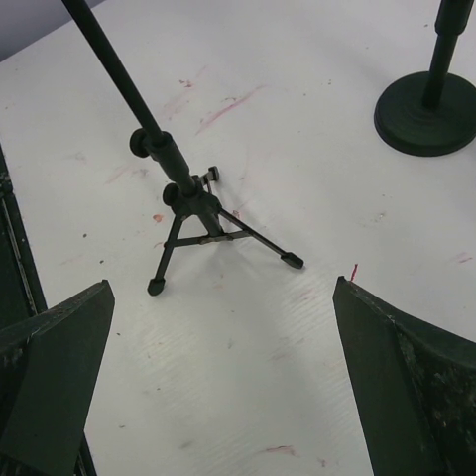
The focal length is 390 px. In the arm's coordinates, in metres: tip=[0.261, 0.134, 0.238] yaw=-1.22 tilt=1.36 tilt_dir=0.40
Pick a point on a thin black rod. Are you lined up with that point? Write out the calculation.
Thin black rod: pixel (446, 42)
Going straight down, the gripper lands at: (287, 377)
Gap right in the picture ~ 0.167 m
Gap up in the picture ~ 0.256 m
Picture right, in the arm's axes = (cos(yaw), sin(yaw)) = (cos(-1.22), sin(-1.22)) = (0.344, -0.939)
Picture up, in the arm's axes = (-sin(yaw), cos(yaw)) = (0.939, 0.344)
Move = gap right * picture right + gap up * picture up = 0.167 * (0.344, -0.939) + 0.256 * (0.939, 0.344) = (0.298, -0.069) m
Goal = tip + move = (0.261, 0.134) + (0.298, -0.069) = (0.559, 0.065) m
Length of the move = sqrt(0.298**2 + (-0.069)**2) = 0.306 m
Lined up (within 0.02 m)? 0.306 >= 0.02, so no
